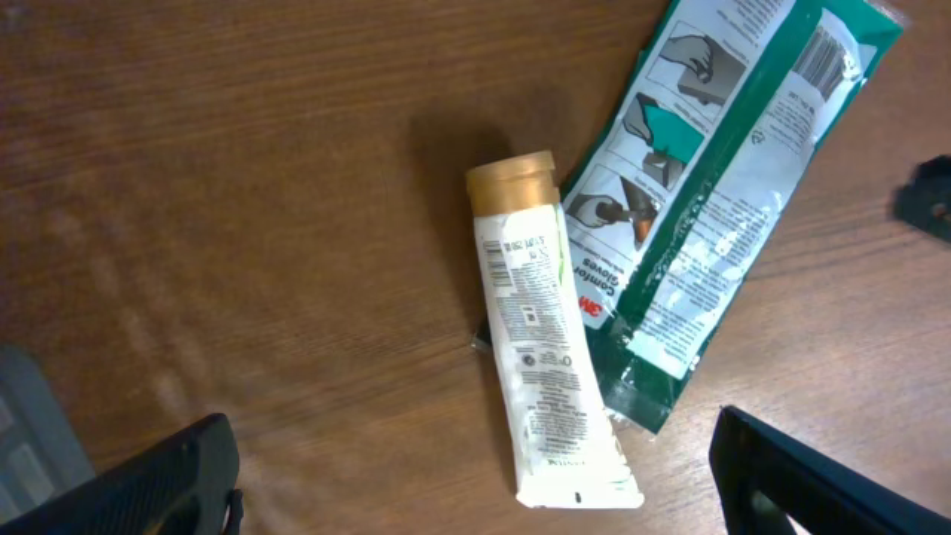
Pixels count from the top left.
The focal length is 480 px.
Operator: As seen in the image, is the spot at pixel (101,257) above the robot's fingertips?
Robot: Yes.
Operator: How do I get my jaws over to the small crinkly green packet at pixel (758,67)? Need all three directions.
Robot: To get to the small crinkly green packet at pixel (758,67): 6.7in to the right, 2.1in up and 9.5in forward.
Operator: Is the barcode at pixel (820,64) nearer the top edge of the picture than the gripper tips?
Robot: Yes.
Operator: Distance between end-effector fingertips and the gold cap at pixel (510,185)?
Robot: Something like 6.5in.
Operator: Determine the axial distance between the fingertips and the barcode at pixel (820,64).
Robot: 9.8in.
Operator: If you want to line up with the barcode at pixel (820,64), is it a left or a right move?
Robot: It's right for the barcode at pixel (820,64).
